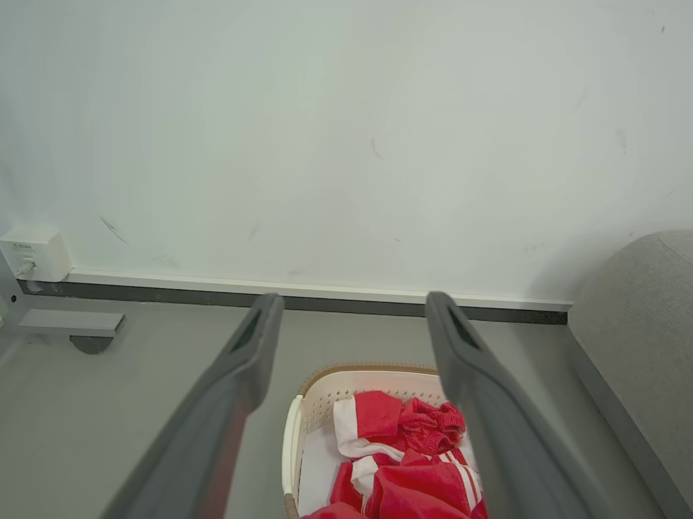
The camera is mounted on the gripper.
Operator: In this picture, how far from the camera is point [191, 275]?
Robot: 72.6 cm
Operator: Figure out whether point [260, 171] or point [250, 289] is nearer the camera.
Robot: Point [260, 171]
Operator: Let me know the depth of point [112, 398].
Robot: 55.8 cm
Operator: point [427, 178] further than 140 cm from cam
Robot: No
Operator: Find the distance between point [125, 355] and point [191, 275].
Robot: 19.2 cm
